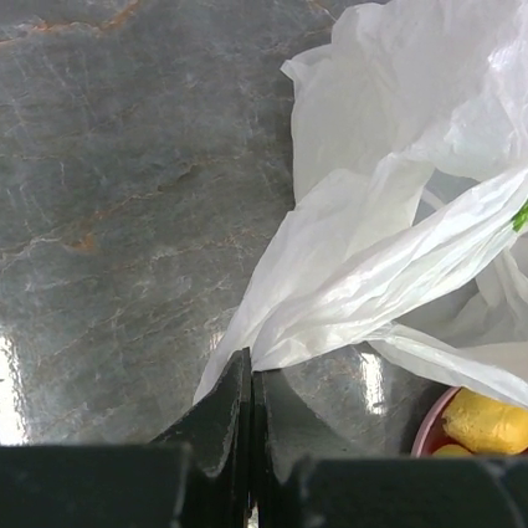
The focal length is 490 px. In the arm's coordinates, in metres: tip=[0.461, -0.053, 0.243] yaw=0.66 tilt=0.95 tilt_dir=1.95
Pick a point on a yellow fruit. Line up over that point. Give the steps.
Yellow fruit: pixel (488, 425)
Spot straight below the gripper: (145, 329)
Error right in the image ≈ 0.281 m
Error up in the image ≈ -0.085 m
Image right, in the arm's axes = (cos(yaw), sin(yaw)) = (cos(0.66), sin(0.66)) = (0.790, 0.613)
Image up, in the arm's axes = (-sin(yaw), cos(yaw)) = (-0.613, 0.790)
Move = error right × image right + error up × image up = 0.281 × (0.790, 0.613) + (-0.085) × (-0.613, 0.790) = (0.274, 0.105) m
New position = tip + move = (0.461, -0.053) + (0.274, 0.105) = (0.735, 0.052) m
Distance to move = √(0.274² + 0.105²) = 0.293 m
Lined up already (within 0.02 m)? 0.293 ≥ 0.02, so no
